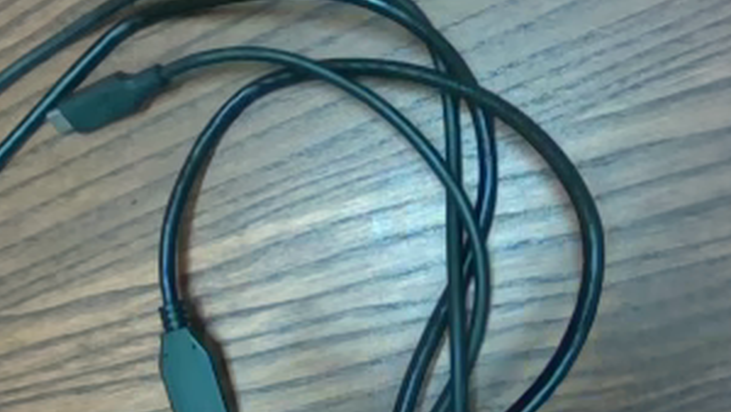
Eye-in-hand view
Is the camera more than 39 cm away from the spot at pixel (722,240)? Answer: no
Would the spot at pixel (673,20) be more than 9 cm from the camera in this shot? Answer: yes
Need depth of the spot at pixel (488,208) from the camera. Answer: roughly 21.2 cm
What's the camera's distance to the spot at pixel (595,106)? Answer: roughly 21.2 cm
